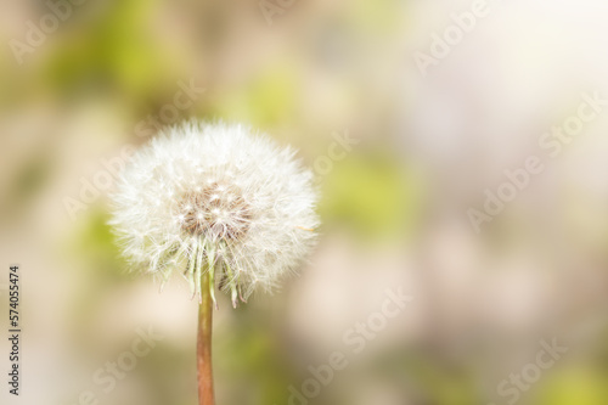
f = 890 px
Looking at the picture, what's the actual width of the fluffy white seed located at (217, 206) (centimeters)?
roughly 4.4 centimeters
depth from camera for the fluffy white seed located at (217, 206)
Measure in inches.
Its depth is about 7.4 inches.
